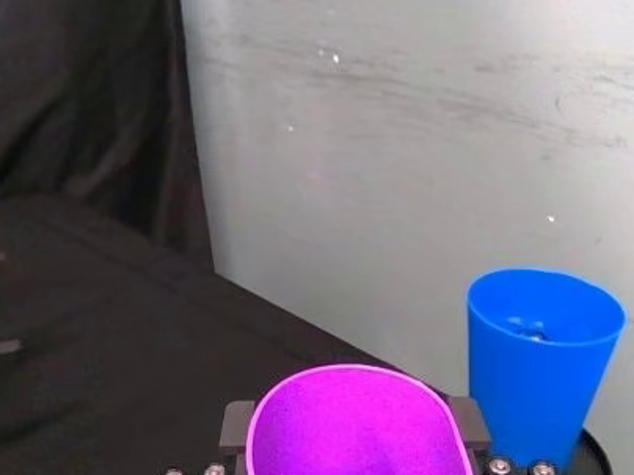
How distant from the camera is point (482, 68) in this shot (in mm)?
697

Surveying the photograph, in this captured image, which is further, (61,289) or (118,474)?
(61,289)

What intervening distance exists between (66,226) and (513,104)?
0.554 m

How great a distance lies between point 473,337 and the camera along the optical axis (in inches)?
10.36

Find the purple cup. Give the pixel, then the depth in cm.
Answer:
(353, 463), 17.0 cm

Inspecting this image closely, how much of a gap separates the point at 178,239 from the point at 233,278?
0.187m

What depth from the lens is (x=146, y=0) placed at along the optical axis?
87.1cm

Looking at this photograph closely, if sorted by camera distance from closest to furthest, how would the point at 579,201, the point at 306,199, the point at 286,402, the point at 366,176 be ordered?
the point at 286,402 < the point at 579,201 < the point at 366,176 < the point at 306,199

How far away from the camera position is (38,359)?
20.13 inches

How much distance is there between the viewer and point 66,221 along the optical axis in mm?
776

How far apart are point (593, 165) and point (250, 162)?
0.554m

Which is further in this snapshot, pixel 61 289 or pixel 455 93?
pixel 455 93

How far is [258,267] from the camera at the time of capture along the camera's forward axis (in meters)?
1.106

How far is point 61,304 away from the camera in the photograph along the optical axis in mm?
595

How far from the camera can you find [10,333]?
547mm

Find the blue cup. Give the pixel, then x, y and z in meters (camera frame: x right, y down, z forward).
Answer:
(542, 351), at (0.085, 0.043, 0.236)

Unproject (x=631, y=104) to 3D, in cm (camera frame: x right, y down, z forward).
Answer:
(30.8, -13.1, 60.4)

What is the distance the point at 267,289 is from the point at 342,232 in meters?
0.239

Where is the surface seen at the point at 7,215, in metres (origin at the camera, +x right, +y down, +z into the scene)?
(-0.404, -0.029, 0.793)
